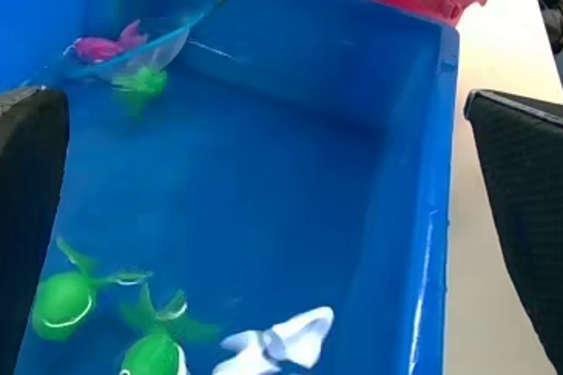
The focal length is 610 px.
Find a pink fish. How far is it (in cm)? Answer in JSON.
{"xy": [90, 48], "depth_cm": 31.0}
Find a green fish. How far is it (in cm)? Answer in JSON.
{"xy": [151, 368], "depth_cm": 17.6}
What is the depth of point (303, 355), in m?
0.195
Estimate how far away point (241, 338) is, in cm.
19.6
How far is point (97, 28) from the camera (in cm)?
32.1
